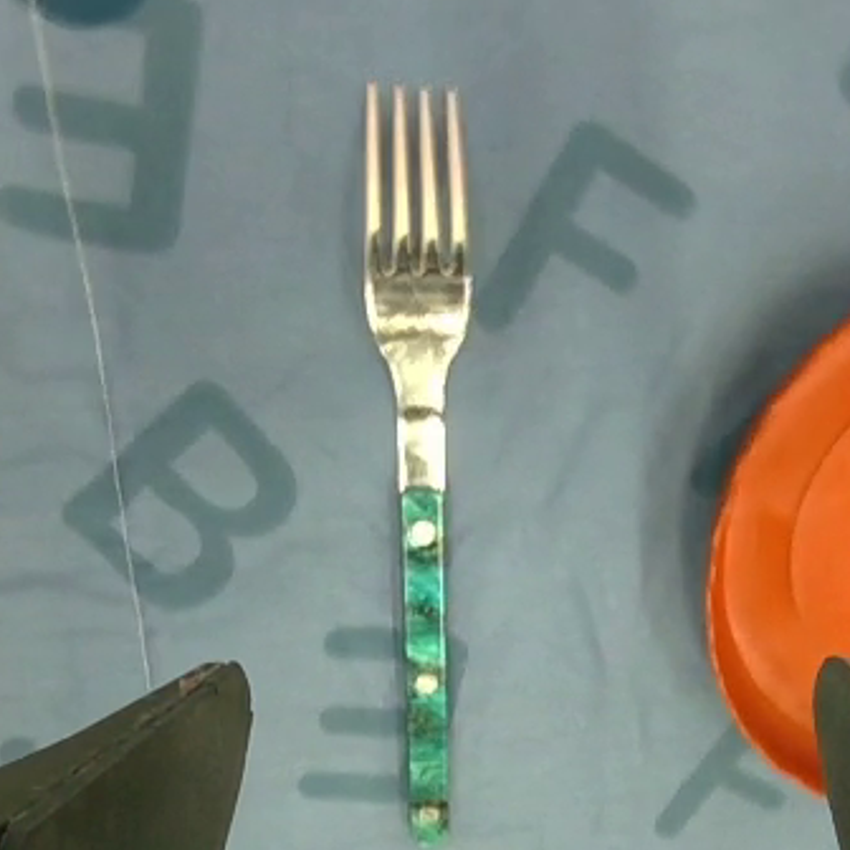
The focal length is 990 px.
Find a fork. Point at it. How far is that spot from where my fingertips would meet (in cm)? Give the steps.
Where the fingertips would meet: at (527, 685), depth ≈ 14.9 cm
Fork: at (416, 279), depth ≈ 24.8 cm
Ahead = object depth - fingertip depth = 24.8 - 14.9 = 9.9 cm
Right of the fingertips ≈ -2.7 cm
Down from the fingertips ≈ -8.9 cm
Straight-line distance = √(ahead² + right² + down²) = √(9.9² + (-2.7)² + (-8.9)²) = 13.6 cm
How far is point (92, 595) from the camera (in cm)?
26.6
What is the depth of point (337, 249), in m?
0.246
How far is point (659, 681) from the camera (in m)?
0.305
